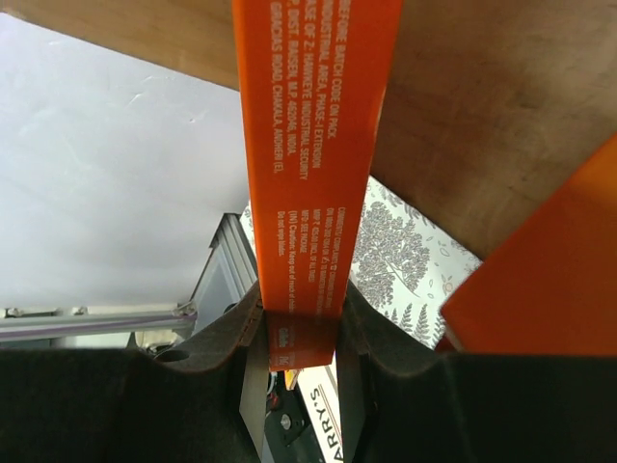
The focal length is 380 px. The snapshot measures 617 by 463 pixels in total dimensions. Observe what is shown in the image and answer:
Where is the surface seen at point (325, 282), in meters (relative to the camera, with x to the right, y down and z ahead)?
(0.004, 0.012, 0.098)

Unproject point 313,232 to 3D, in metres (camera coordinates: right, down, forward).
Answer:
(0.001, -0.001, 0.084)

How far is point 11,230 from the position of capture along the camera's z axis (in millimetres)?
578

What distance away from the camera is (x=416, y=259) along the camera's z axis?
0.373 m

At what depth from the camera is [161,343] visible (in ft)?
2.796

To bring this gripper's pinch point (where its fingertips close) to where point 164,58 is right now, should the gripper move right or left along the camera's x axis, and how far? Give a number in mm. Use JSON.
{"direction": "left", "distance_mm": 58}

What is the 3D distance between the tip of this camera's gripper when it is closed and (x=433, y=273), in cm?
24.0

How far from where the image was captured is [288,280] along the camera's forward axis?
96 millimetres

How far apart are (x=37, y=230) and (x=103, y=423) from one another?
2.306 ft

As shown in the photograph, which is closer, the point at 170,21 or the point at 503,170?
the point at 503,170

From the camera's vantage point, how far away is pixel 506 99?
0.312 feet

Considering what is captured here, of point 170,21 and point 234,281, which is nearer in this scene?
point 170,21

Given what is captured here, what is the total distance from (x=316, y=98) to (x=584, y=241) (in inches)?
1.96

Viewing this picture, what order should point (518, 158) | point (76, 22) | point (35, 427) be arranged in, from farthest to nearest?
point (76, 22), point (518, 158), point (35, 427)

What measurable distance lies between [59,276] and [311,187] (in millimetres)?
760

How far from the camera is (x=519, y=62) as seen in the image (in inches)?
3.68

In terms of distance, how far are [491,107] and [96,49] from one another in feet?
1.684

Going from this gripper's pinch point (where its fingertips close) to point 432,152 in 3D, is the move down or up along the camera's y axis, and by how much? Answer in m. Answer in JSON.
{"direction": "up", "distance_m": 0.044}

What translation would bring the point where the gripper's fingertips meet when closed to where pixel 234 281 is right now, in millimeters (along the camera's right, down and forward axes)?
(-135, 65, 550)

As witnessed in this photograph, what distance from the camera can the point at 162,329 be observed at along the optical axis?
822mm

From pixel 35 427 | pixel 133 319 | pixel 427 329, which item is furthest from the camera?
pixel 133 319

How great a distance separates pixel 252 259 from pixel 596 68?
596 mm

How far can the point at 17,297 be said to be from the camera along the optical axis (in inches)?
26.61

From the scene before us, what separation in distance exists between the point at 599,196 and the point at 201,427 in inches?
2.83

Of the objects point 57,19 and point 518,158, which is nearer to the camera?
point 518,158

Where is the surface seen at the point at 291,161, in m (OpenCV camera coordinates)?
(-0.003, -0.014, 0.069)

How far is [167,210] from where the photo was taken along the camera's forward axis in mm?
673
